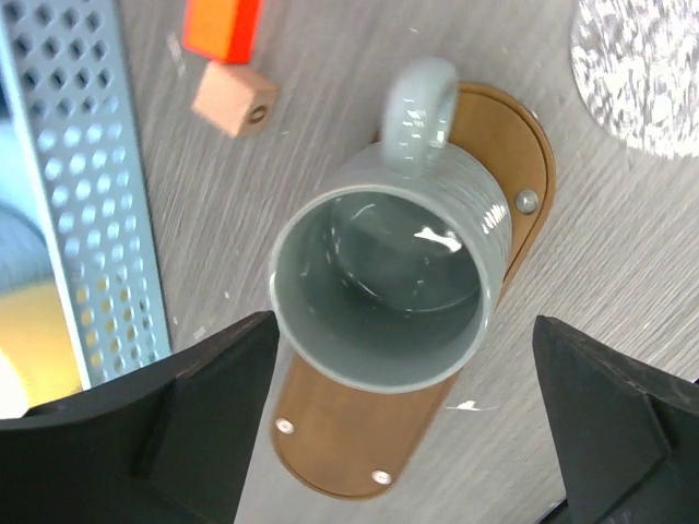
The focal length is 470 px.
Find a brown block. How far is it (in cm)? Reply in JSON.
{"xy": [236, 95], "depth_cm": 25.2}
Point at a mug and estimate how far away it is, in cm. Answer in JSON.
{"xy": [390, 251], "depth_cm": 26.8}
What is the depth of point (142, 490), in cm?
7.5
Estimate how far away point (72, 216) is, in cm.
25.9
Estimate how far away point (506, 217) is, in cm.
23.9
